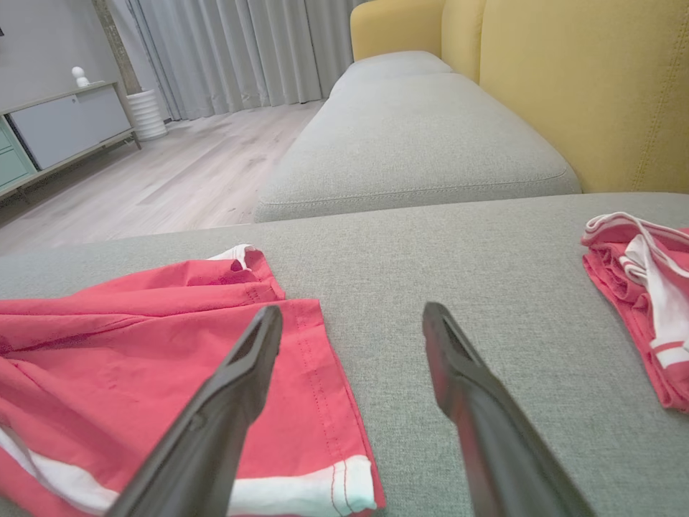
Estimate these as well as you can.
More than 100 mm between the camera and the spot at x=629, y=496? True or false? true
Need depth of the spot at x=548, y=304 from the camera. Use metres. 0.246
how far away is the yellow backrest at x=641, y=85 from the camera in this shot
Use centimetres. 46.2
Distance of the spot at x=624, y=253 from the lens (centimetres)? 24.1
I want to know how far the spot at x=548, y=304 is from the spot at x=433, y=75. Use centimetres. 132.1
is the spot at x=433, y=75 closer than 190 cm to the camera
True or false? true
